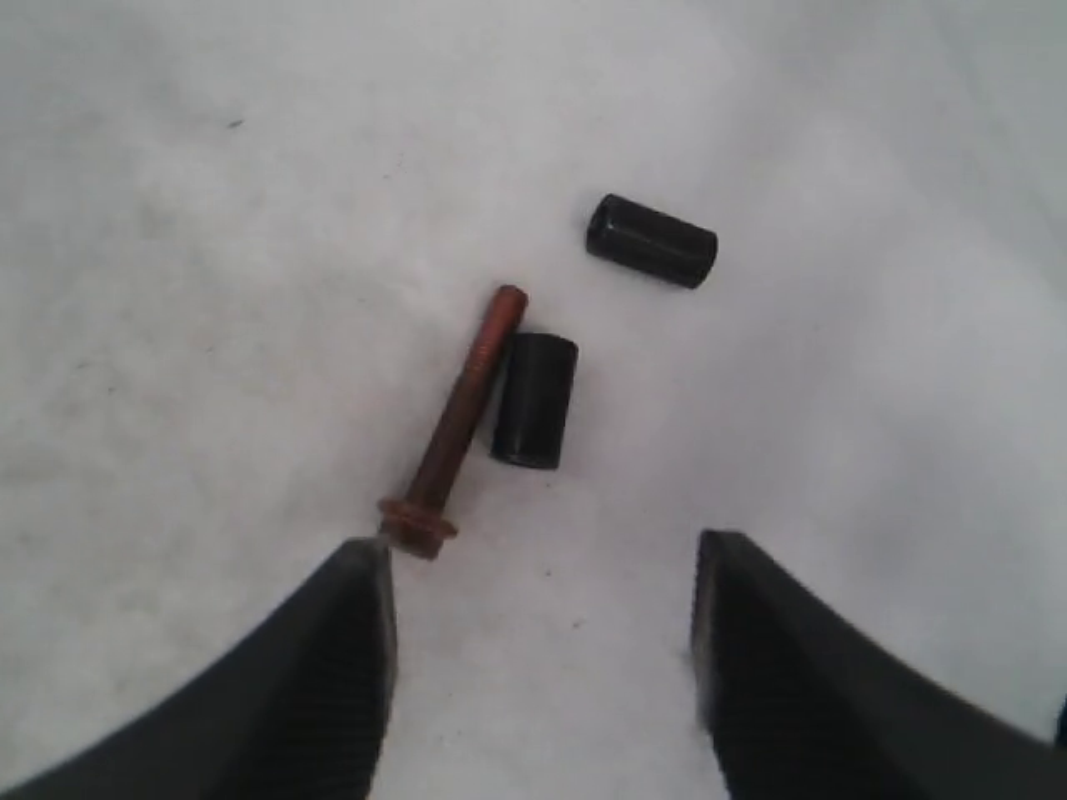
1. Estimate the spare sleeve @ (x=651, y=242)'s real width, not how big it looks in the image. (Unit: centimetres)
1.5
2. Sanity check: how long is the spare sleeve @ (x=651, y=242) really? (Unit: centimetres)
3.5
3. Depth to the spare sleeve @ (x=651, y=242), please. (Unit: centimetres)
20.5
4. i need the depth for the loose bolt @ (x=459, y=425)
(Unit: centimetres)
19.4
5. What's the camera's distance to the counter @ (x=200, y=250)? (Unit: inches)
7.2
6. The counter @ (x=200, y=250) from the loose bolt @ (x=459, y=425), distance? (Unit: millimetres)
69
